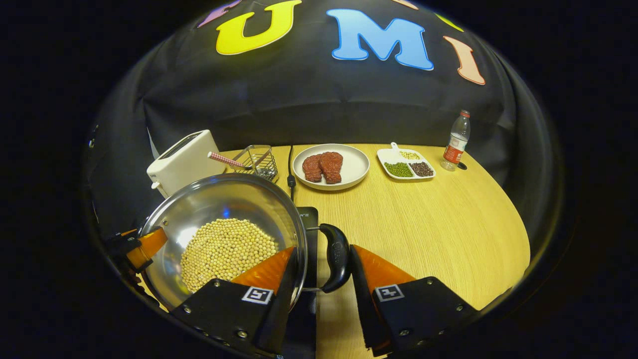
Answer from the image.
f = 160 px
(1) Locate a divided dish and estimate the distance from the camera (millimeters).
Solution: (394, 149), 480 millimeters
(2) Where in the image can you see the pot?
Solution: (219, 199)
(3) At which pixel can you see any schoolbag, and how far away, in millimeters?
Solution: The camera can't see the schoolbag from here.
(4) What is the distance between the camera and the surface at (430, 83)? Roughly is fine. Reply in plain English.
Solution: The surface at (430, 83) lies at roughly 341 millimeters from the camera.
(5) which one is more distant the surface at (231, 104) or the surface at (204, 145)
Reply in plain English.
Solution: Given the surface at (231, 104) and the surface at (204, 145), the farther one from the lens is the surface at (231, 104).
